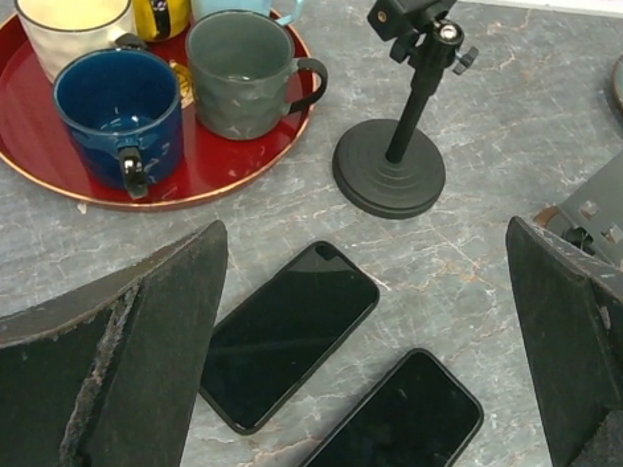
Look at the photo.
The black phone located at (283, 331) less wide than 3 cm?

nope

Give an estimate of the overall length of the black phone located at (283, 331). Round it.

15 cm

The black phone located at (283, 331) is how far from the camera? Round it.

39 cm

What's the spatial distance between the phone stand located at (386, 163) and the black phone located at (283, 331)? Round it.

18 cm

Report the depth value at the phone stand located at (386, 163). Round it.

49 cm

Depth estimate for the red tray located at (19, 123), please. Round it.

45 cm

